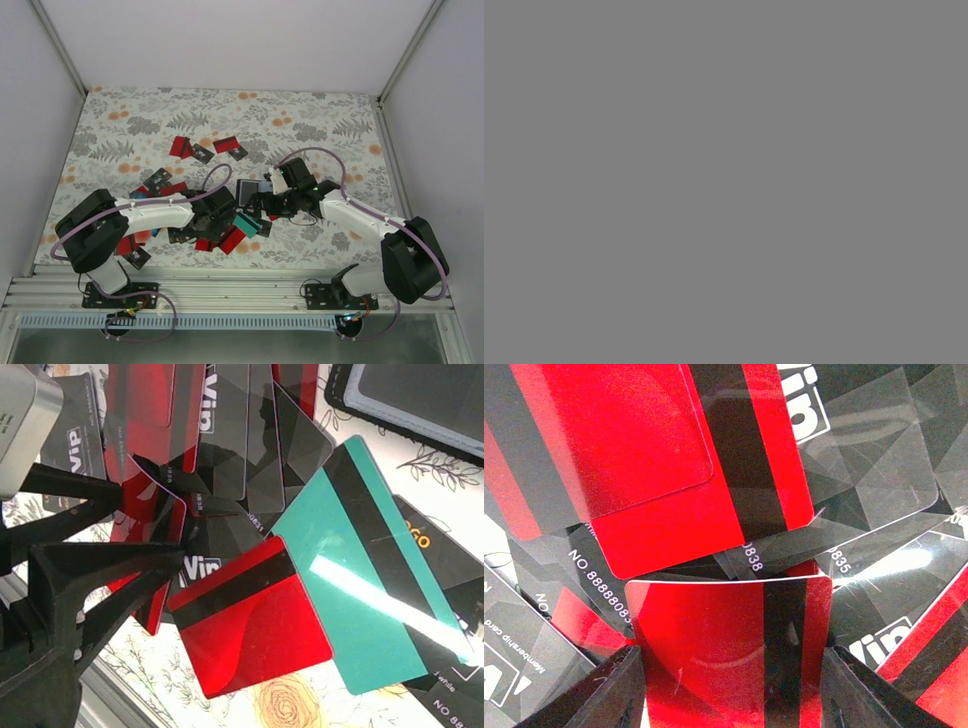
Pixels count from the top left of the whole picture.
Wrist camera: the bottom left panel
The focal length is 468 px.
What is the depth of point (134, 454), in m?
0.243
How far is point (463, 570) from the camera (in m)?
0.151
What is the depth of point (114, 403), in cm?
24.8
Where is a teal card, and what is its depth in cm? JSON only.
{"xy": [370, 564], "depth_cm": 17.0}
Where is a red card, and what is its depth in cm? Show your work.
Pixel: (250, 619)
Edges: (223, 566), (270, 678)
Apparent span = √((270 − 223)² + (678 − 566)²) = 121 px
Actual span ≈ 5.4 cm
Depth = focal length × actual span / apparent span = 468 × 5.4 / 121 = 20.9 cm
